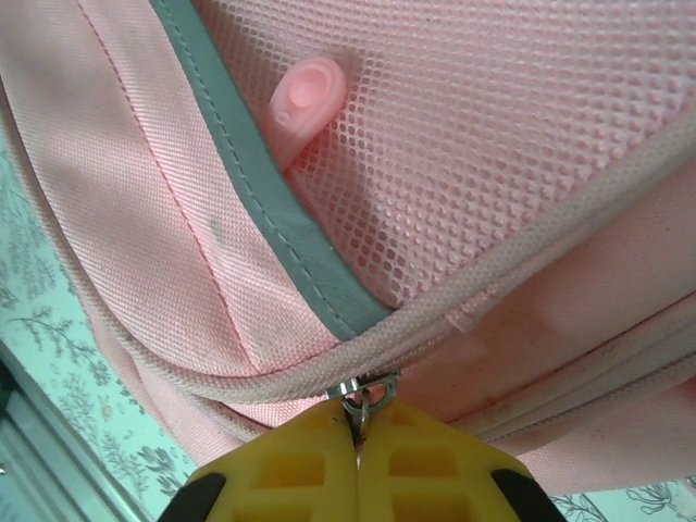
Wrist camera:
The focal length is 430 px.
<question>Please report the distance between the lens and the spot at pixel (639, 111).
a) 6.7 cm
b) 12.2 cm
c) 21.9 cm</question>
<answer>a)</answer>
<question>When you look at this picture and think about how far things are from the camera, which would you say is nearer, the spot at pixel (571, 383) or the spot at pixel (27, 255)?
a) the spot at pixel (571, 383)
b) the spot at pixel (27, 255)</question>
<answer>a)</answer>
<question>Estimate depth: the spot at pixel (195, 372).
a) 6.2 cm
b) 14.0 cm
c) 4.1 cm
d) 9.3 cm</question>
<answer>d)</answer>
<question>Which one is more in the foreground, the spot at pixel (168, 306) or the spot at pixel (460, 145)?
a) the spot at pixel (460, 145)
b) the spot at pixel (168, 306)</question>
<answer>a)</answer>
